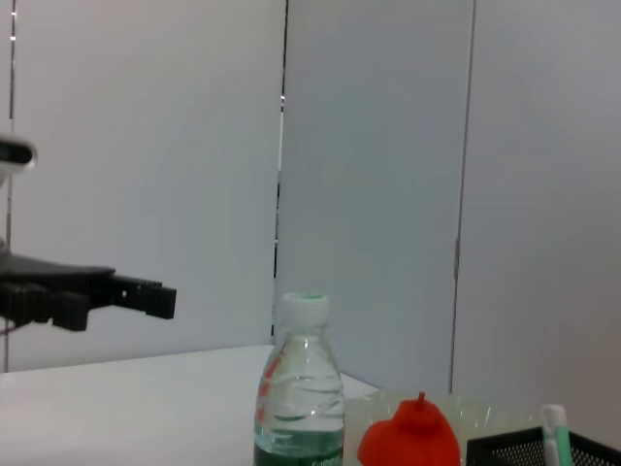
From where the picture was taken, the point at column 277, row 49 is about 39.9 inches away.
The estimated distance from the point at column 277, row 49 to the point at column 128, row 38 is 10.0 inches.
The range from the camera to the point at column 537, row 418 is 20.6 inches.
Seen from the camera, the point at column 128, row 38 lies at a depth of 34.6 inches.
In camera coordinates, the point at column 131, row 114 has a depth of 35.0 inches.
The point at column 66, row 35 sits 32.8 inches from the camera.
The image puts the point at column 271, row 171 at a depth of 40.2 inches.
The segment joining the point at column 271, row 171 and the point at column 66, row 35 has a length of 14.6 inches.
